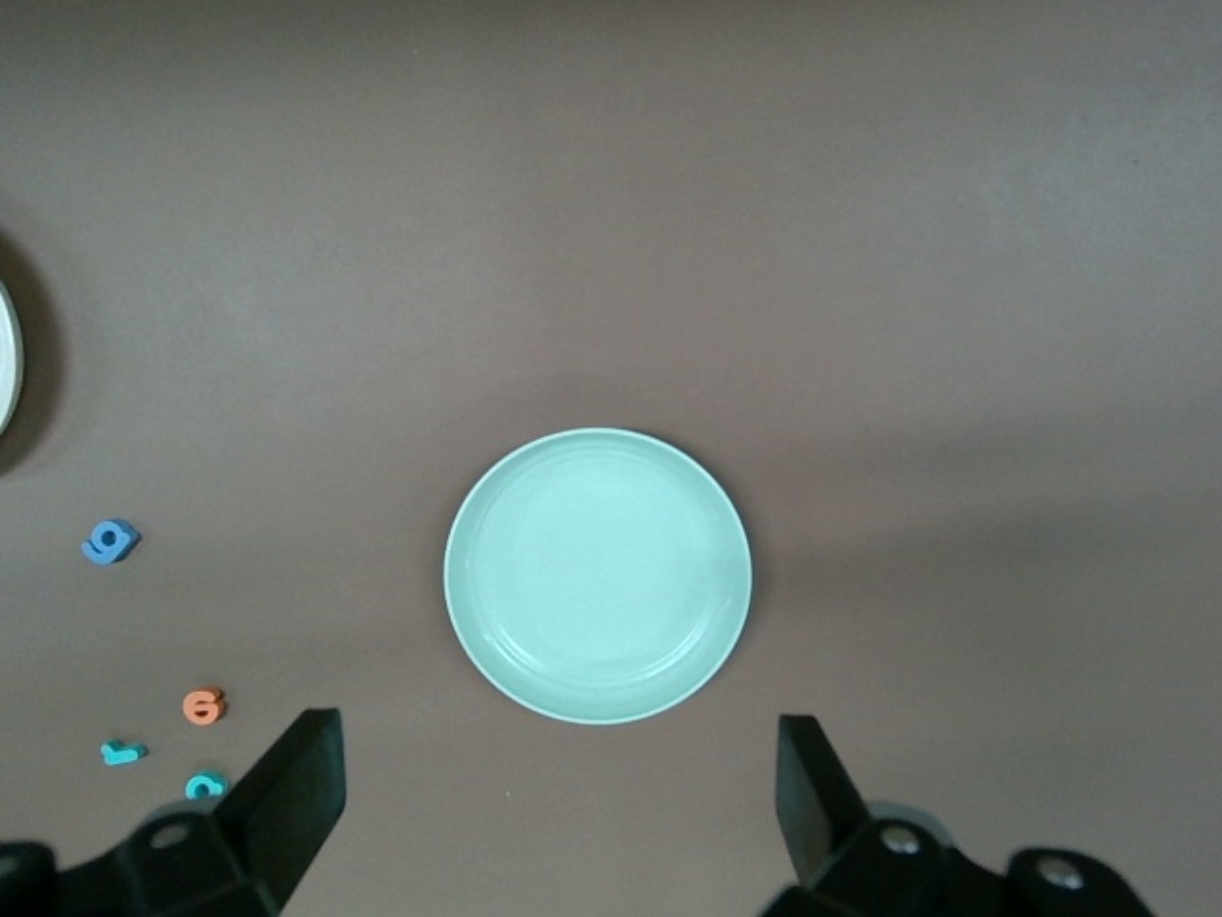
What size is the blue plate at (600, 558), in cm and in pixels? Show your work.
Actual size ~ 19.9 cm
Opposite edges: (445, 575), (751, 575)
Apparent size = 751 - 445 = 306 px
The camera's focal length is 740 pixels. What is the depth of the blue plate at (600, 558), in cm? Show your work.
Depth = focal length * actual size / apparent size = 740 * 19.9 / 306 = 48.1 cm
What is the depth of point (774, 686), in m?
0.512
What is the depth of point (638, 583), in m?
0.500
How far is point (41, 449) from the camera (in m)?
0.502
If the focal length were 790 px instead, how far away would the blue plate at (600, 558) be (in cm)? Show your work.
Depth = focal length * actual size / apparent size = 790 * 19.9 / 306 = 51.4 cm
